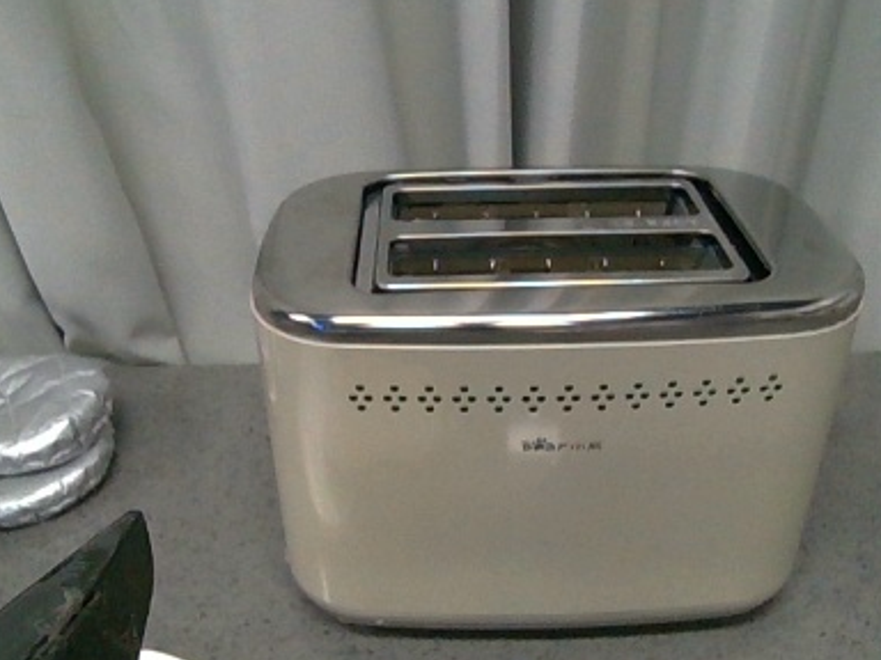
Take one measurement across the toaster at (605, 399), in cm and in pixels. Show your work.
True size ≈ 23.3 cm
Opposite edges: (267, 399), (836, 399)
Size in the image = 836 - 267 = 569 px
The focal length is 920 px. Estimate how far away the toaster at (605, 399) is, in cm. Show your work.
Distance from the camera = focal length × true size / size in the image = 920 × 23.3 / 569 = 37.7 cm
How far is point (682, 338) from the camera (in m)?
0.343
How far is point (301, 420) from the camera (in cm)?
37.1
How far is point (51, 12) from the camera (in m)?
0.520
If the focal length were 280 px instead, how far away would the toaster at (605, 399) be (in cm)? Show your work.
Distance from the camera = focal length × true size / size in the image = 280 × 23.3 / 569 = 11.5 cm
